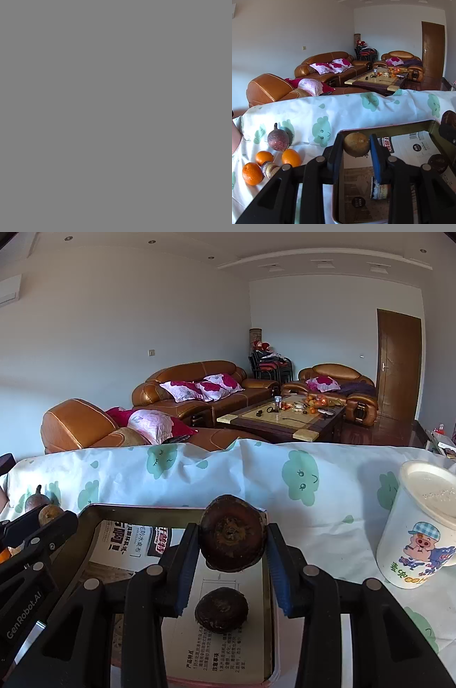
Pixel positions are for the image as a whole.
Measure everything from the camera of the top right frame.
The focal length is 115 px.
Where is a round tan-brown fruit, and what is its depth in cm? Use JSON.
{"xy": [356, 144], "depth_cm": 10.3}
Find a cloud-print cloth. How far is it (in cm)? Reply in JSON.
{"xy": [340, 111], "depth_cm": 24.7}
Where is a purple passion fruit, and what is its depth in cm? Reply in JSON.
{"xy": [278, 139], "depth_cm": 18.5}
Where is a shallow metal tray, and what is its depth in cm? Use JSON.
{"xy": [397, 128], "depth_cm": 20.3}
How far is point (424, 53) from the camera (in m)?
3.236
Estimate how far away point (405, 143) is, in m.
0.207
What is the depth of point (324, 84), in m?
1.412
